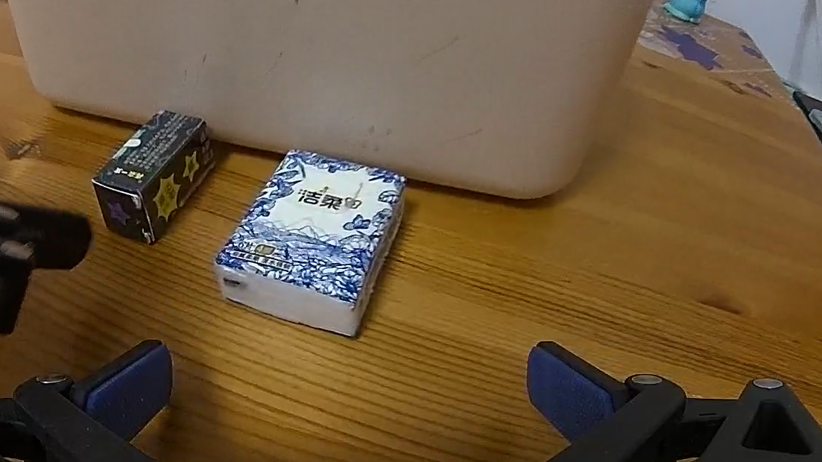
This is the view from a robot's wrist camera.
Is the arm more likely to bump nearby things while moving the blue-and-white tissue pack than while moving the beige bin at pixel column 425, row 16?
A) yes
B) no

B

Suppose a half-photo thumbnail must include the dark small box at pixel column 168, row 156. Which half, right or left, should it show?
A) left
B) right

A

